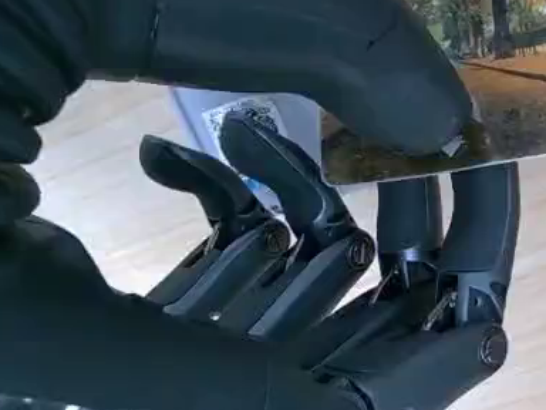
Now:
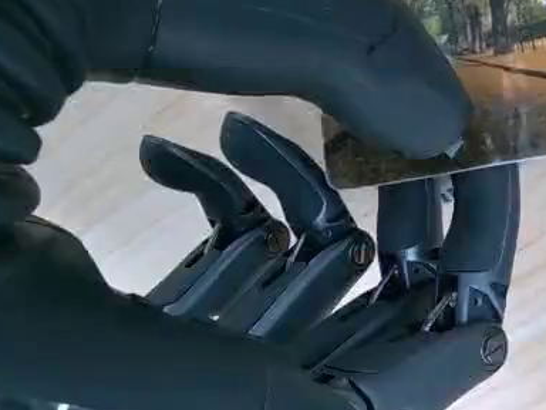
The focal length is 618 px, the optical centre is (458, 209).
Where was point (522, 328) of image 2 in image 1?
hidden
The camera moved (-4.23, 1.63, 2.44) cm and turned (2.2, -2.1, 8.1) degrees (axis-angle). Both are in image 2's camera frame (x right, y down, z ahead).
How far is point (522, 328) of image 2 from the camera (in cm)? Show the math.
Match in image 1: hidden, so can't triangulate
Depth: about 19.0 cm
